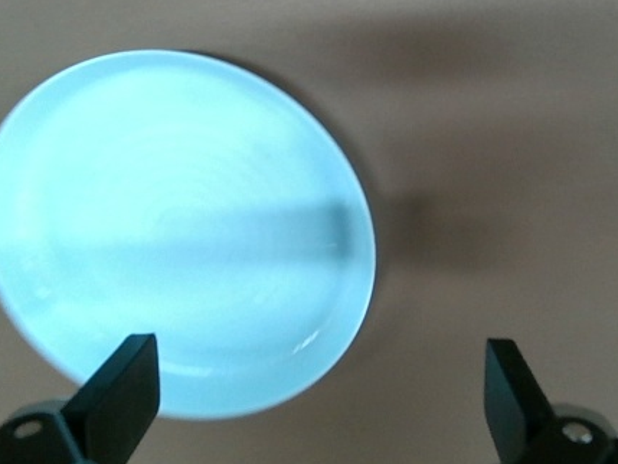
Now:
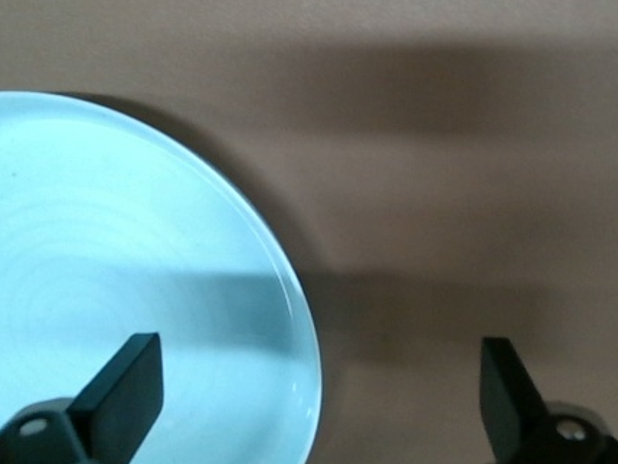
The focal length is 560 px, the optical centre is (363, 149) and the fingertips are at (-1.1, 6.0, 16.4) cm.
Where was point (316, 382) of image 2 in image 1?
[369, 278]
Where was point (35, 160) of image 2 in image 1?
[154, 102]
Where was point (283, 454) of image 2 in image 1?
[338, 330]
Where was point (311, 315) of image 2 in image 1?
[373, 228]
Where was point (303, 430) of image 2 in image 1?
[359, 311]
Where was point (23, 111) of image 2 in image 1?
[145, 63]
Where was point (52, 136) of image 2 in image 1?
[166, 82]
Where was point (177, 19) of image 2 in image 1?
out of view
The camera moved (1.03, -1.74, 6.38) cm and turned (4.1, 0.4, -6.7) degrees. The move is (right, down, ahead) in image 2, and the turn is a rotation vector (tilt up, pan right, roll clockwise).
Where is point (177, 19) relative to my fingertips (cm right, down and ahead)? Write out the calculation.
Same point in image 1: out of view, so can't triangulate
Estimated depth ≈ 17.6 cm
Right of the camera = (x - centre x) · depth / focal length = (177 - 363) · 17.6 / 560 = -5.8 cm
Down from the camera = (y - centre y) · depth / focal length = (19 - 149) · 17.6 / 560 = -4.1 cm
From the fingertips = (right, down, depth) - fingertips = (-5.8, -4.1, 17.6) - (-1.1, 6.0, 16.4) = (-4.7, -10.1, 1.2) cm
Between the fingers? no
